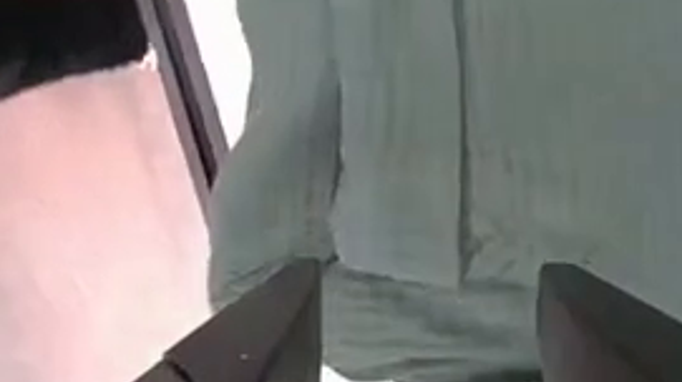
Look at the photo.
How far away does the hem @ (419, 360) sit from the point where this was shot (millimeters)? 271 millimeters
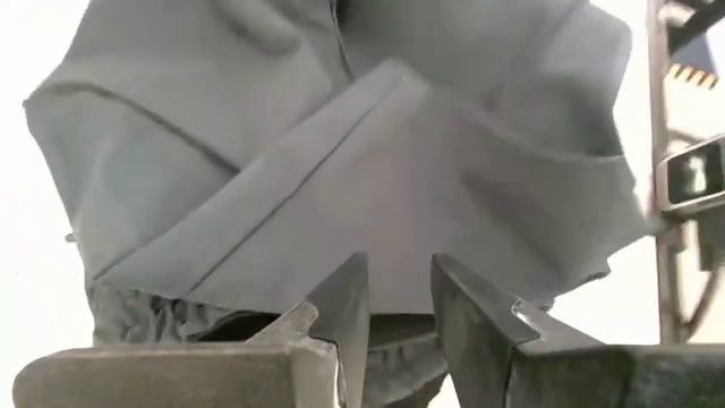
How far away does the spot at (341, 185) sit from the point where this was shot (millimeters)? 178 millimeters
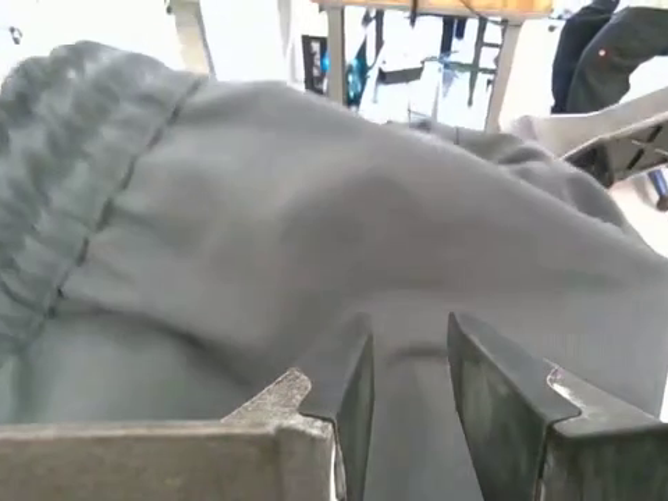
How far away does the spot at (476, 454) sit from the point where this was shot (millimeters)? 84 millimeters
